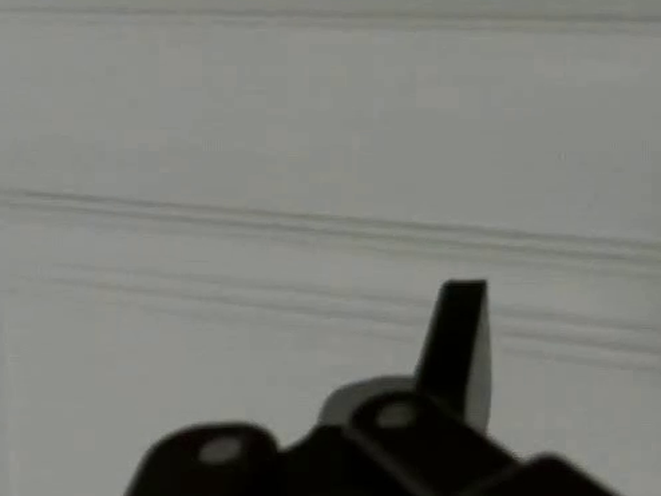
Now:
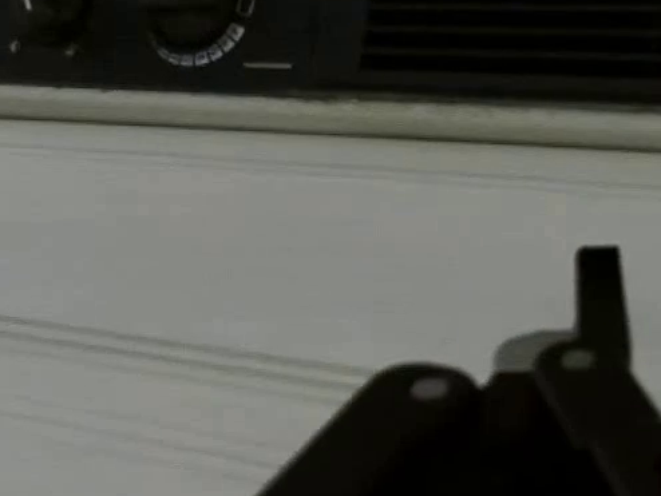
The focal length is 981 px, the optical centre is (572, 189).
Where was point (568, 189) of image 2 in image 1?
out of view
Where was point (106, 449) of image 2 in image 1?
[267, 319]
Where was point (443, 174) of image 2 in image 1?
[561, 19]
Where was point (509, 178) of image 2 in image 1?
[636, 20]
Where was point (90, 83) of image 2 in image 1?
out of view
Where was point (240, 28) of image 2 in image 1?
out of view
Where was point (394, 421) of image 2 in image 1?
on the gripper
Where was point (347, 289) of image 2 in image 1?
[479, 150]
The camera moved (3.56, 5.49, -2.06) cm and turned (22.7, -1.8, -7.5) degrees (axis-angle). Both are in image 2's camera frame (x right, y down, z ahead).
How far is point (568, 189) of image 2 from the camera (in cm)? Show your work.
Same point in image 1: out of view, so can't triangulate
Depth ≈ 23.2 cm
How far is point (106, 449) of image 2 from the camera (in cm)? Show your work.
Same point in image 1: (267, 319)
Lens distortion: small
With the camera's turn undone = (267, 319) rotated by (-22.7, 1.8, 7.5) degrees = (218, 708)
Shift in y = 708 - 449 = 259 px
Pixels from centre = 708 - 189 = 519 px
Depth = (focal length · move down - pixels from centre · move ahead) / shift = (981 · 5.49 - 519 · (-2.06)) / 259 = (5385.69 - (-1069.14)) / 259 = 6454.83 / 259 = 24.9 cm
